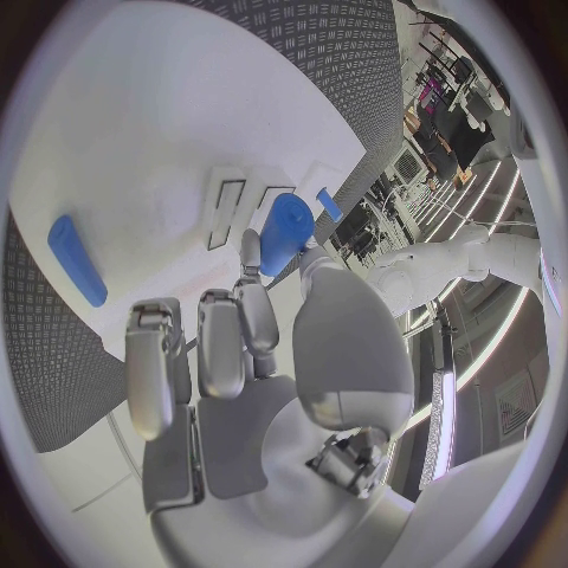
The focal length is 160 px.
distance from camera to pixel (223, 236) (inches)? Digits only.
5.0
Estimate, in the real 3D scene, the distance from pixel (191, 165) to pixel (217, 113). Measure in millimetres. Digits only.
27
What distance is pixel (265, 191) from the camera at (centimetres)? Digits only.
11.0
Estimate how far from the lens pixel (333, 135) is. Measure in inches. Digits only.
5.4
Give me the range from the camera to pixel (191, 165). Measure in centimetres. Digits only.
7.2
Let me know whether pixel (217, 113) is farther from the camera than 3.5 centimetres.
Yes.
